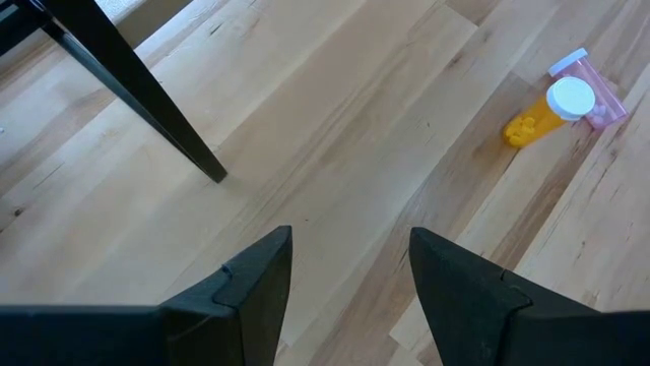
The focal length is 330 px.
Question: Say the orange-yellow bottle at pixel <567, 102> is blown rightward. Does it drift toward the edge or the middle of the image?
Answer: the edge

Question: On a centred gripper, which side is a bumper pad against the orange-yellow bottle at pixel <567, 102> least needed, right or left?
Answer: left

